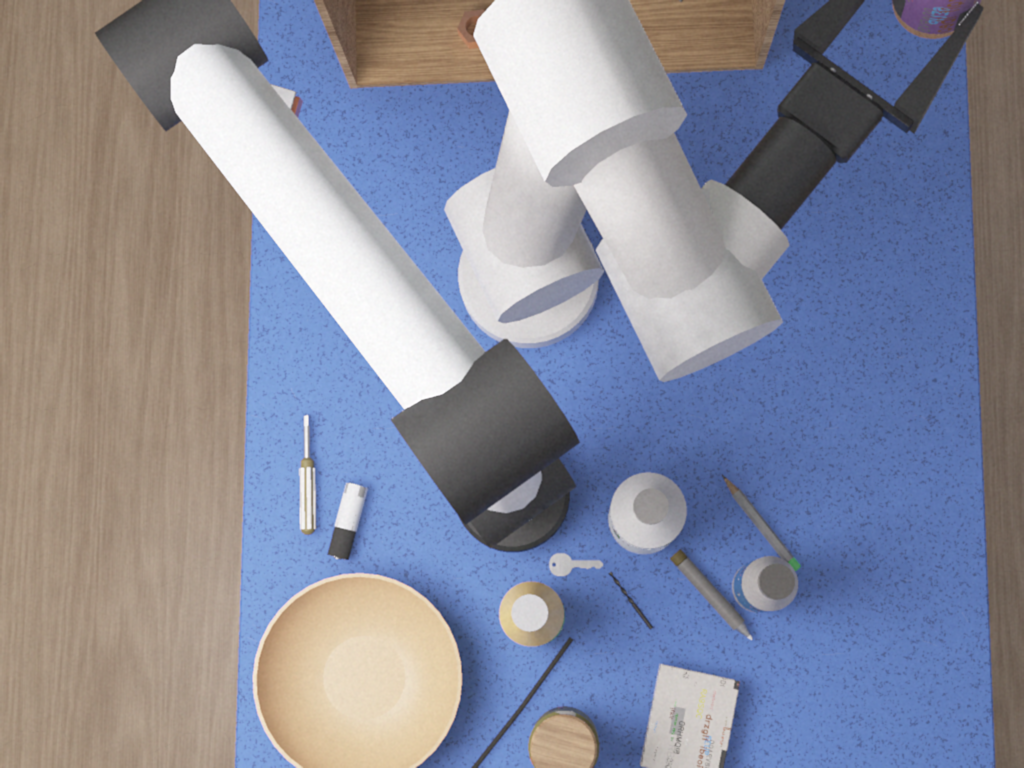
1. what depth is the pencil at (x=761, y=525) at
Roughly is fine. Reply in plain English.
The depth is 1.5 meters.
2. Which one is deeper in the image, point (x=243, y=2) or the marker at (x=710, y=593)? Reply in plain English.
Point (x=243, y=2), by depth.
3. From where the camera stands, is the bottle at (x=647, y=513) or point (x=695, y=121) closer? Reply in plain English.
The bottle at (x=647, y=513) is closer.
4. So how far away from us is the battery at (x=347, y=521) in this picture? Roughly is fine. Reply in plain English.
1.5 meters.
5. Compute the depth of point (x=219, y=579) in camera coordinates. Roughly is fine. Reply in plain English.
Somewhere near 2.1 meters.
6. How much further away from here is point (x=71, y=223) than point (x=718, y=13)? Roughly is fine. Reply in plain English.
Roughly 0.7 meters farther from the camera.
